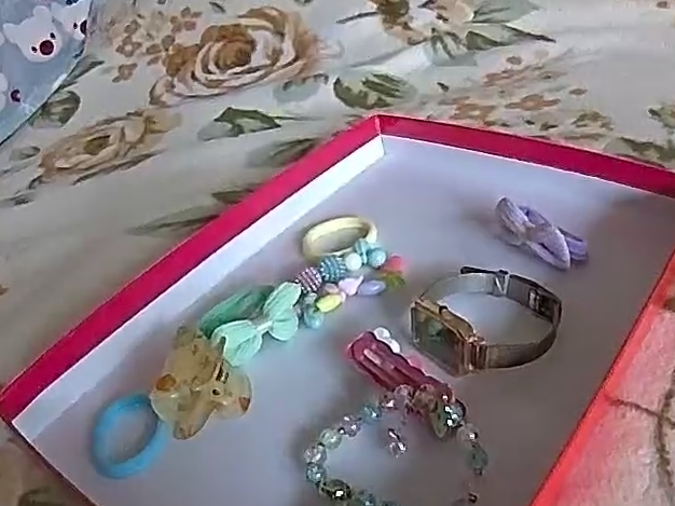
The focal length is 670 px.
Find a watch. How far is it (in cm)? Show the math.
Position in the image: (446, 339)
Edges: (411, 329), (562, 305)
Apparent span = sqrt((562 - 411)^2 + (329 - 305)^2) = 153 px
Physical span ≈ 6.6 cm
Depth = focal length * physical span / apparent span = 670 * 6.6 / 153 = 28.9 cm
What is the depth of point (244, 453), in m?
0.253
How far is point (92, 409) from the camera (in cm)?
28.2
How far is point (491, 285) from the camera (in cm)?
29.9
